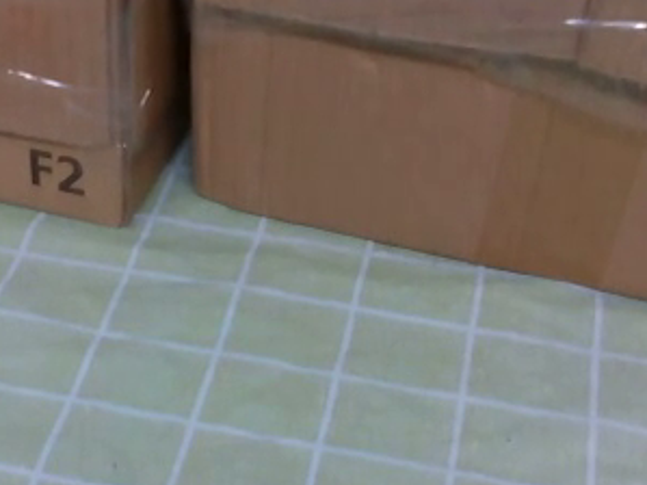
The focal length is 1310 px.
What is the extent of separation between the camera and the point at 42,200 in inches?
22.31

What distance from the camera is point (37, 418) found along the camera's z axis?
1.562 feet

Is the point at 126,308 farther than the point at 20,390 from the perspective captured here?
Yes

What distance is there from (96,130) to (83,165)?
0.068 feet

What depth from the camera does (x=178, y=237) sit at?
569mm

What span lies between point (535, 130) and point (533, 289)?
76mm

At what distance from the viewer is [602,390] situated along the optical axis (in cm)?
51.6

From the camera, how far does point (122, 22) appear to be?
50.5 centimetres

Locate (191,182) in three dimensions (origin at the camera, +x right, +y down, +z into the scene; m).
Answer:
(-0.060, -0.027, 0.599)

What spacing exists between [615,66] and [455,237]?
0.348 ft

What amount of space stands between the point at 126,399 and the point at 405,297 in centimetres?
12.9

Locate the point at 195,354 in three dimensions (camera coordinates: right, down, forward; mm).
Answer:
(-50, 43, 512)

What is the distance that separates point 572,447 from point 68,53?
0.795 feet

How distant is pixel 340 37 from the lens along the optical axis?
51.2 centimetres

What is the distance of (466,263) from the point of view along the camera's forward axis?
570 millimetres

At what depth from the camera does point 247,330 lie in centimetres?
52.5

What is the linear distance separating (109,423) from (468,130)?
0.18 metres

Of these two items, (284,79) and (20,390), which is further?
(284,79)

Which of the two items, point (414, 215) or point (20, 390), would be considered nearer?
point (20, 390)

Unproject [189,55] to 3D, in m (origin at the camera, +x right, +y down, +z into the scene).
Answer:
(-0.059, -0.082, 0.583)

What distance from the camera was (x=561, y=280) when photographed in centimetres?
56.5
